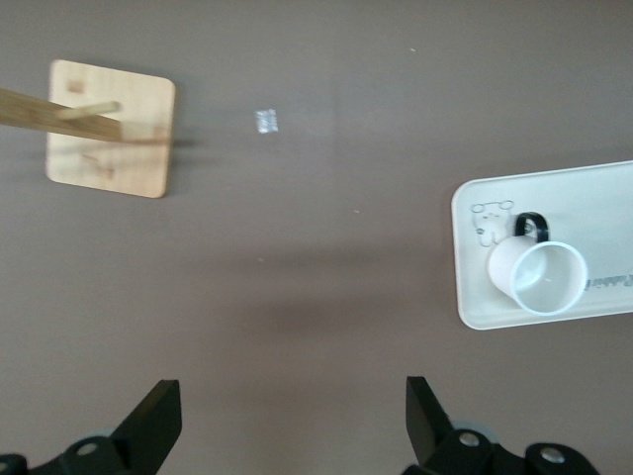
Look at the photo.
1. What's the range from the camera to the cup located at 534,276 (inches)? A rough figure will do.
22
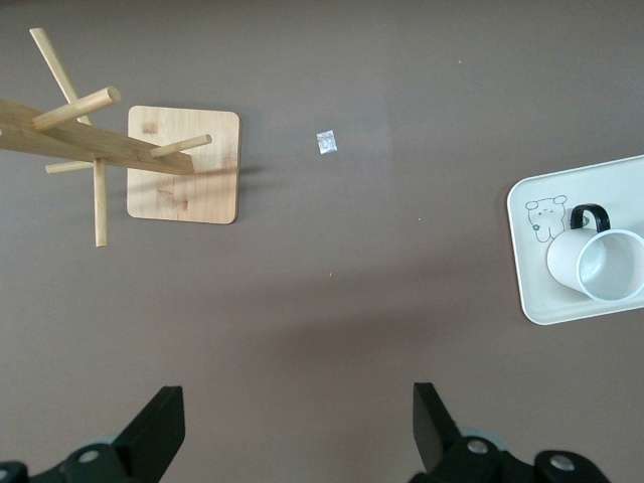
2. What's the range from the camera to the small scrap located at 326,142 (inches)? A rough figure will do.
22
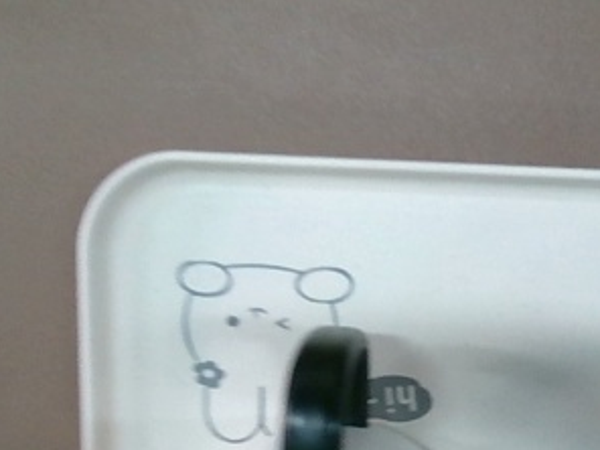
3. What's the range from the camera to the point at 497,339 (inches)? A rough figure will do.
10
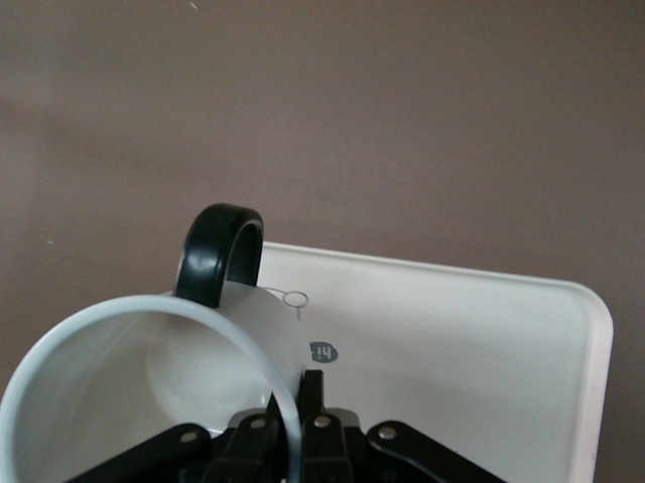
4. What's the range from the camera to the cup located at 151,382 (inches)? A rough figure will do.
7
